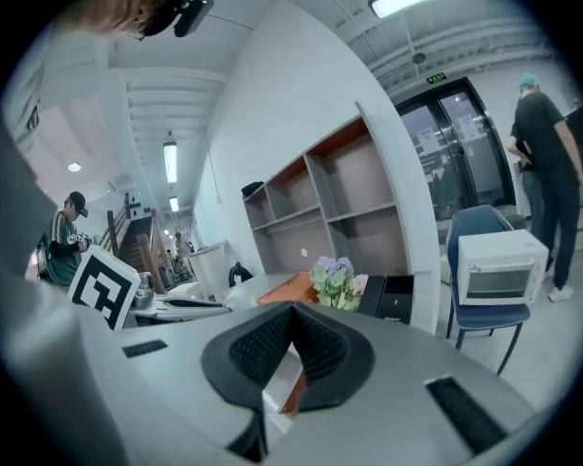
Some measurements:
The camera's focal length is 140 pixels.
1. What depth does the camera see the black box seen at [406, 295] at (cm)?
24.7 cm.
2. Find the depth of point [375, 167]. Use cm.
44.9 cm.
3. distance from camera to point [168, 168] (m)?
1.821 m.
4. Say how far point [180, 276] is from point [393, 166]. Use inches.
191.1 in.
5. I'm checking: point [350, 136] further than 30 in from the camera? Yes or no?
No.
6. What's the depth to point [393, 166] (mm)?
403 mm.
